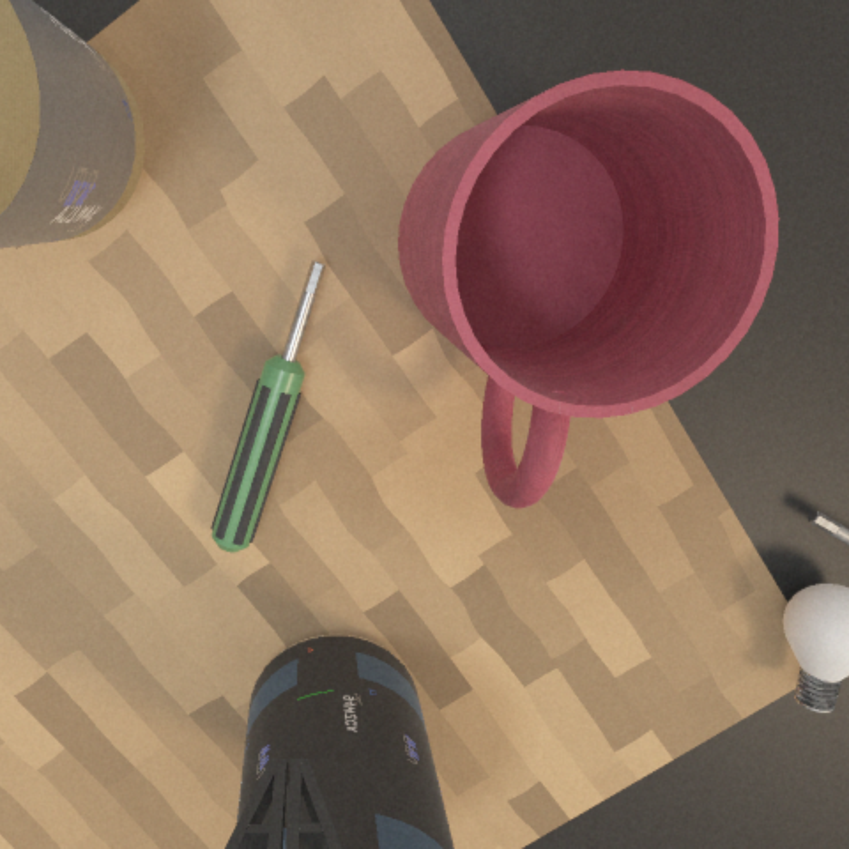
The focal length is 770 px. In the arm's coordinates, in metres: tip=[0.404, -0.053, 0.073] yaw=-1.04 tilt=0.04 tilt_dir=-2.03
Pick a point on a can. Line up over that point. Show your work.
Can: at (349, 741)
Where the gripper would land: (296, 488)
Gap right in the picture: about 0.015 m
Gap up in the picture: about -0.057 m
Picture right, in the arm's axes = (cos(yaw), sin(yaw)) = (cos(-1.04), sin(-1.04)) = (0.506, -0.862)
Picture up, in the arm's axes = (-sin(yaw), cos(yaw)) = (0.862, 0.506)
Move = gap right * picture right + gap up * picture up = 0.015 * (0.506, -0.862) + (-0.057) * (0.862, 0.506) = (-0.042, -0.042) m
New position = tip + move = (0.404, -0.053) + (-0.042, -0.042) = (0.362, -0.095) m
Length of the move = sqrt((-0.042)^2 + (-0.042)^2) = 0.059 m
Lined up already (within 0.02 m)? 0.059 >= 0.02, so no
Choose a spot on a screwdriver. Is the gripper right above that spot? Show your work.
Screwdriver: at (264, 432)
Where the gripper would land: (296, 488)
Gap right in the picture: about -0.010 m
Gap up in the picture: about 0.025 m
Picture right, in the arm's axes = (cos(yaw), sin(yaw)) = (cos(-1.04), sin(-1.04)) = (0.506, -0.862)
Picture up, in the arm's axes = (-sin(yaw), cos(yaw)) = (0.862, 0.506)
Move = gap right * picture right + gap up * picture up = -0.010 * (0.506, -0.862) + 0.025 * (0.862, 0.506) = (0.016, 0.021) m
New position = tip + move = (0.404, -0.053) + (0.016, 0.021) = (0.420, -0.032) m
Length of the move = sqrt(0.016^2 + 0.021^2) = 0.026 m
Lined up (within 0.02 m)? 0.026 >= 0.02, so no
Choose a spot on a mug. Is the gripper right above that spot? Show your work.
Mug: at (589, 255)
Where the gripper would land: (296, 488)
Gap right in the picture: about 0.100 m
Gap up in the picture: about 0.082 m
Picture right, in the arm's axes = (cos(yaw), sin(yaw)) = (cos(-1.04), sin(-1.04)) = (0.506, -0.862)
Picture up, in the arm's axes = (-sin(yaw), cos(yaw)) = (0.862, 0.506)
Move = gap right * picture right + gap up * picture up = 0.100 * (0.506, -0.862) + 0.082 * (0.862, 0.506) = (0.121, -0.045) m
New position = tip + move = (0.404, -0.053) + (0.121, -0.045) = (0.525, -0.098) m
Length of the move = sqrt(0.121^2 + (-0.045)^2) = 0.129 m
Lined up (within 0.02 m)? 0.129 >= 0.02, so no
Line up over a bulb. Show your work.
Bulb: at (830, 641)
Where the gripper would land: (296, 488)
Gap right in the picture: about 0.188 m
Gap up in the picture: about -0.053 m
Picture right, in the arm's axes = (cos(yaw), sin(yaw)) = (cos(-1.04), sin(-1.04)) = (0.506, -0.862)
Picture up, in the arm's axes = (-sin(yaw), cos(yaw)) = (0.862, 0.506)
Move = gap right * picture right + gap up * picture up = 0.188 * (0.506, -0.862) + (-0.053) * (0.862, 0.506) = (0.049, -0.189) m
New position = tip + move = (0.404, -0.053) + (0.049, -0.189) = (0.453, -0.242) m
Length of the move = sqrt(0.049^2 + (-0.189)^2) = 0.195 m
Lined up already (within 0.02 m)? 0.195 >= 0.02, so no
